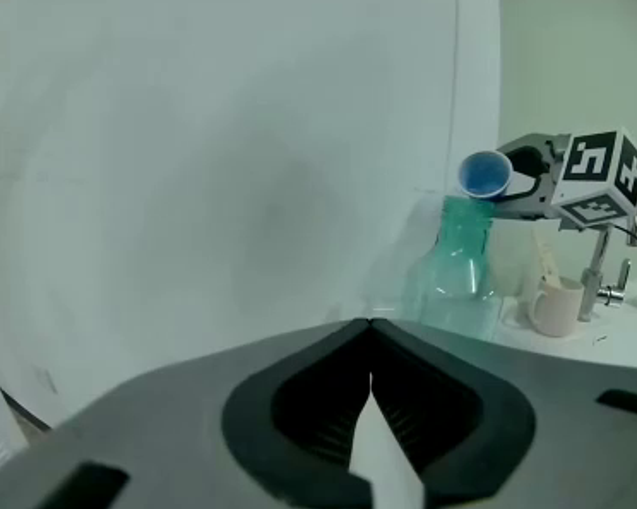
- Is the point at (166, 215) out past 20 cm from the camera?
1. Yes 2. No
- 1.
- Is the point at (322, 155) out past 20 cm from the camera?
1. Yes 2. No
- 1.
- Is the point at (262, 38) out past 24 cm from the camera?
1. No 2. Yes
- 2.
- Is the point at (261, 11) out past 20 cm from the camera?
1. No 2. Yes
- 2.
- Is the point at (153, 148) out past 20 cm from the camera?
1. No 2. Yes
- 2.
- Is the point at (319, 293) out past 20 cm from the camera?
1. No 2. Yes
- 2.
